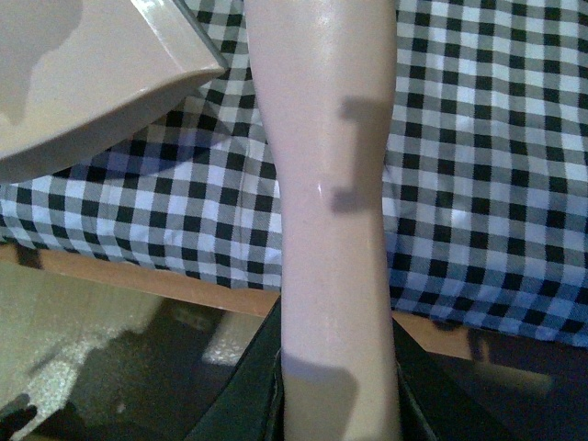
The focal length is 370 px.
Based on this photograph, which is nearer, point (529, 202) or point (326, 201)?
point (326, 201)

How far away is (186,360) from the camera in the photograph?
27.81 inches

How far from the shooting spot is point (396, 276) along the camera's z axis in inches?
9.32

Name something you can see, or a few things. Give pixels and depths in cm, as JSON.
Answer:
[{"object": "brush handle", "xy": [335, 184], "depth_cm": 8.0}, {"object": "floor", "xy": [93, 349], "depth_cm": 71.3}]

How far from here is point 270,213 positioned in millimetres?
238

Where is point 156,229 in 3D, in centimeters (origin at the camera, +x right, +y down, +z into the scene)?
(-8.9, 0.3, 23.7)

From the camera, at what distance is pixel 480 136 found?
245 millimetres

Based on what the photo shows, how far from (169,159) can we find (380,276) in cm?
19.6

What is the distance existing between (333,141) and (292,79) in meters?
0.020

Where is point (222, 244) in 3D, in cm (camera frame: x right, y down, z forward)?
(-4.6, 1.3, 23.9)

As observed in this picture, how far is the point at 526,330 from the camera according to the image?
248 mm

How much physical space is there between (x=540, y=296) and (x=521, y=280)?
0.018 metres

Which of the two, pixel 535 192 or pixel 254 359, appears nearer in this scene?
pixel 254 359

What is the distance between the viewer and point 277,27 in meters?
0.091

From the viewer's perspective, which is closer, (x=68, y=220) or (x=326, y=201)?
(x=326, y=201)

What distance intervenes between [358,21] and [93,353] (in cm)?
80.5

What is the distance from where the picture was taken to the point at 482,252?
0.233 metres

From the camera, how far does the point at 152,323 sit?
720 millimetres
